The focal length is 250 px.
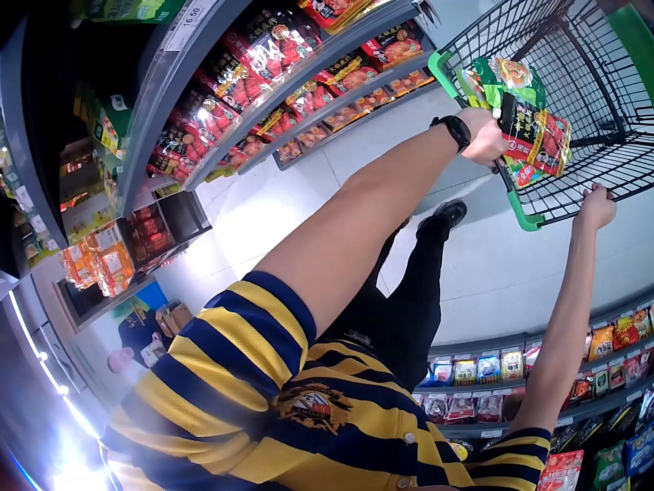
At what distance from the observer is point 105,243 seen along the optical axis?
1.366 m

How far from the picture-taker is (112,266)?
1349 mm

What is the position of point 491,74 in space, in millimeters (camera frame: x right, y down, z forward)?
(369, -389, 380)

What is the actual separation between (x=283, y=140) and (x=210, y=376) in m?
0.943

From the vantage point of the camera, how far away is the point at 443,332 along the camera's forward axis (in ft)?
4.043

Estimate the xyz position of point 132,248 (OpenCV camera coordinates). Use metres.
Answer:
(-1.526, 0.031, 1.546)

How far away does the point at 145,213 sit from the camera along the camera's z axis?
1.610 metres

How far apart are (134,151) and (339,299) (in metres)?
0.543

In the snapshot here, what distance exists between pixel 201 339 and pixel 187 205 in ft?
7.371

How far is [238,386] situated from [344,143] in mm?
1201

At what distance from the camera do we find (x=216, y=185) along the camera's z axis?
174.0 centimetres

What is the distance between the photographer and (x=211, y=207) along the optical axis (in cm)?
191.5

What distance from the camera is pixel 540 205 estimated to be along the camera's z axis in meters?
0.363

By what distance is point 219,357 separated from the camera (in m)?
0.128

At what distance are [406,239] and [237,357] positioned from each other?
1.095 metres

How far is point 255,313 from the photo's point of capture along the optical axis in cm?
14.6

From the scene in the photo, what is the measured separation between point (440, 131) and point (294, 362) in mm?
330

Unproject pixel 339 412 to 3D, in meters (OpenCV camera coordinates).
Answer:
(0.010, 0.141, 0.179)
